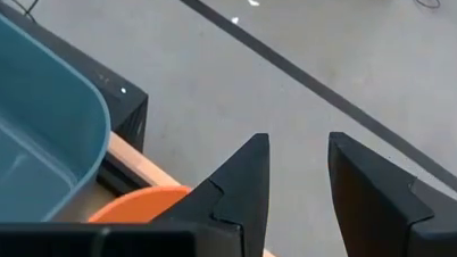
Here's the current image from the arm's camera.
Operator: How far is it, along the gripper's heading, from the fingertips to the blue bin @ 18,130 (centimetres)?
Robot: 17.6
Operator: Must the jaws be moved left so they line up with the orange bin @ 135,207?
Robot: Yes.
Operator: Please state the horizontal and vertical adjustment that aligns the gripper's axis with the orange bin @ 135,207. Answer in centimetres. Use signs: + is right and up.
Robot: (-8.3, -7.9)
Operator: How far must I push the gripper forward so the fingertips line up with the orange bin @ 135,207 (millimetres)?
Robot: 69
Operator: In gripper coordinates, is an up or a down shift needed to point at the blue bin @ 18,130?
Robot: down
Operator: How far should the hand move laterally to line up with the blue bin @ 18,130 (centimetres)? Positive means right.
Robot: -21.9
